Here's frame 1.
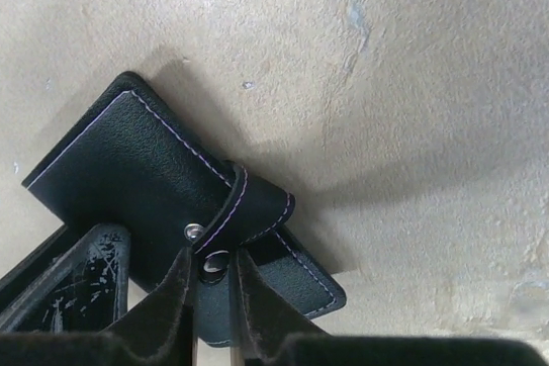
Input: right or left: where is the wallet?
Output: left
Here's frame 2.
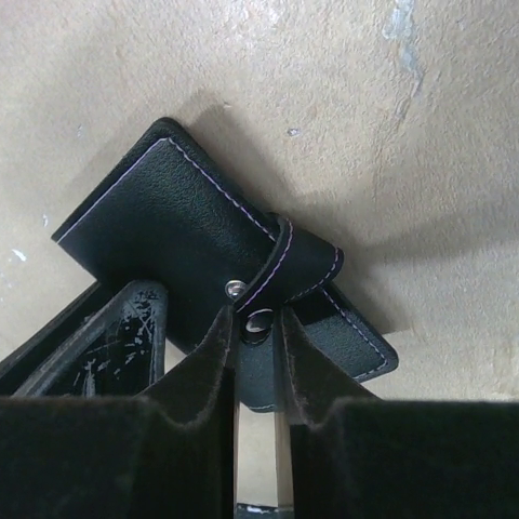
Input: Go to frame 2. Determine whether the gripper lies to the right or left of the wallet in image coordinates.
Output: right
